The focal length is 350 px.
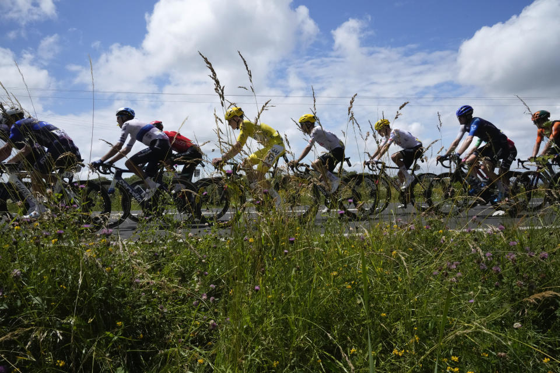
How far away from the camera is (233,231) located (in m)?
2.15

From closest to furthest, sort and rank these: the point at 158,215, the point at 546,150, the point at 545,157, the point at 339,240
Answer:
the point at 339,240 → the point at 545,157 → the point at 158,215 → the point at 546,150

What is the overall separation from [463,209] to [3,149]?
7.00 m

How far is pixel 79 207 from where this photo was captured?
2.14 meters

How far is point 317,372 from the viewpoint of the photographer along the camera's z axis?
1.45m

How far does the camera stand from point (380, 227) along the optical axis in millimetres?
2729

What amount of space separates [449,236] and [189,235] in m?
2.23

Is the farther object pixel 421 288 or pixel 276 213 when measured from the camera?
pixel 276 213

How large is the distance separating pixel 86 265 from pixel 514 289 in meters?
2.27

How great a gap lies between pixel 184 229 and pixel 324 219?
1.42m

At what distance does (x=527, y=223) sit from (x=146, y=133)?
617cm

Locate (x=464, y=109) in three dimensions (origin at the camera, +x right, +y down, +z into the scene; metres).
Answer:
(4.11, -1.72, 7.74)

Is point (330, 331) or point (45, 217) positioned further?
point (45, 217)

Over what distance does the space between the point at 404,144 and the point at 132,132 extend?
544 cm

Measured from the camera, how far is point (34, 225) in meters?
2.14

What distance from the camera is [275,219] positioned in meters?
2.43

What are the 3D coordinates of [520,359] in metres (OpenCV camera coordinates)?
(1.02, 0.73, 1.47)

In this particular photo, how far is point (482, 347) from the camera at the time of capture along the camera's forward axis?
1496mm

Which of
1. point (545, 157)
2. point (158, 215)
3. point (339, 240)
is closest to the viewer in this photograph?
point (339, 240)

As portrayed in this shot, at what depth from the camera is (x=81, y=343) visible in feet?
4.96

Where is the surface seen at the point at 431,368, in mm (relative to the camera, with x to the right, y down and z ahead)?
(625, 747, 1430)

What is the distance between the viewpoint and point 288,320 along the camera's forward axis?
1.56 meters

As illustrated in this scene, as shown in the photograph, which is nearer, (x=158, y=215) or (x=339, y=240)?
(x=339, y=240)
